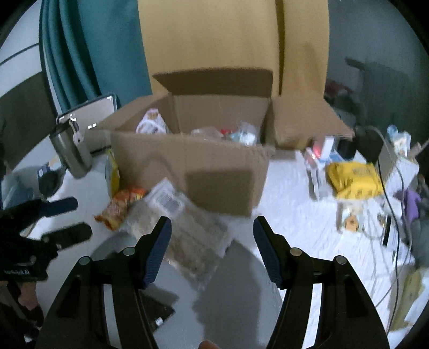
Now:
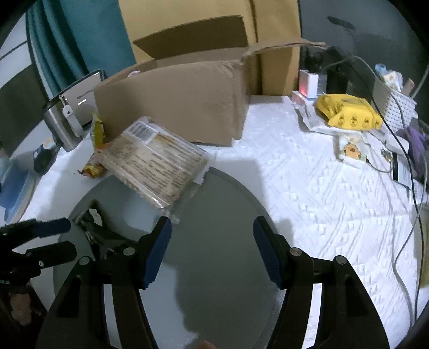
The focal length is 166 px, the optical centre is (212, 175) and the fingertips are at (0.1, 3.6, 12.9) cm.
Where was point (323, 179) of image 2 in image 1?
[323, 251]
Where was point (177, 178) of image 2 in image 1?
[203, 253]
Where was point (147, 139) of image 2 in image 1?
[174, 213]
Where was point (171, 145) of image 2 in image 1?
[197, 222]
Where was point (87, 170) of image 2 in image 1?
[104, 220]
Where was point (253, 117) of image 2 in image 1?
[267, 180]
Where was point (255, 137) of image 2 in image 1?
[269, 205]
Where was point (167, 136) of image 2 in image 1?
[194, 212]
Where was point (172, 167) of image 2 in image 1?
[199, 243]
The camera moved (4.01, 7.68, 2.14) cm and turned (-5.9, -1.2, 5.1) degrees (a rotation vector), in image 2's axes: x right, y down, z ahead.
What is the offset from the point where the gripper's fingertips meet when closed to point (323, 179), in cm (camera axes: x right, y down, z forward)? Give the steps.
Same point in image 1: (323, 251)
Lens distortion: too large to triangulate
Depth ~ 17.8 cm
Right of the camera ~ 14.2 cm
Down from the camera ~ 0.5 cm
Offset = (right, down, depth) - fingertips = (14.2, 0.5, 17.8) - (0.1, 3.6, 12.9) = (14.1, -3.1, 4.9) cm
Would the fingertips close on that exact spot? no
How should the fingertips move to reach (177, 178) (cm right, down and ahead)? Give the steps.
Same point in image 1: (203, 253)
Lens distortion: too large to triangulate
Depth ~ 18.2 cm
Right of the camera = (x - centre x) * depth / focal length = (177 - 212) * 18.2 / 166 = -3.8 cm
Down from the camera = (y - centre y) * depth / focal length = (178 - 175) * 18.2 / 166 = 0.3 cm
Offset = (right, down, depth) - fingertips = (-3.8, 0.3, 18.2) - (0.1, 3.6, 12.9) = (-3.9, -3.3, 5.3) cm
Would the fingertips close on that exact spot? no
